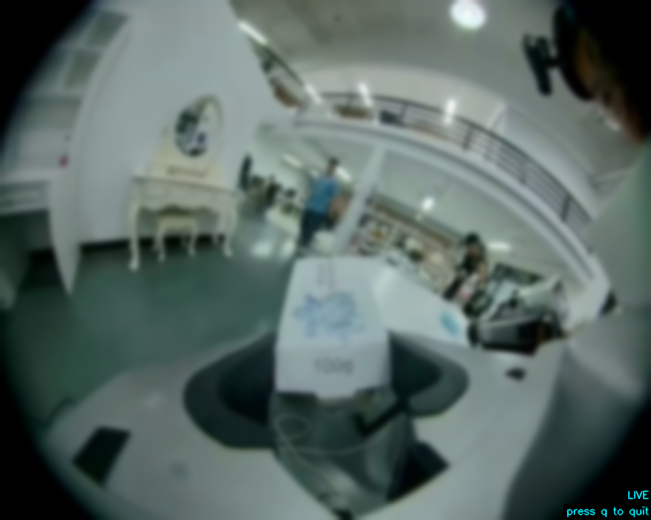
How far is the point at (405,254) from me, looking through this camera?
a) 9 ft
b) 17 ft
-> a)
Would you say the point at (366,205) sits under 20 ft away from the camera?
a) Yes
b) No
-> a)
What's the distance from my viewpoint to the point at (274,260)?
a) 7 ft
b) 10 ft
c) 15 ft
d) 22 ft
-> a)
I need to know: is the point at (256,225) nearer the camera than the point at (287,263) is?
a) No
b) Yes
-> a)
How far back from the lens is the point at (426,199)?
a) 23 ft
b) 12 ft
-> b)
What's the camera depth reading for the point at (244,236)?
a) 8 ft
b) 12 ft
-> a)
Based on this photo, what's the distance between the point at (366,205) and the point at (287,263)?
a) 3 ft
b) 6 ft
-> b)
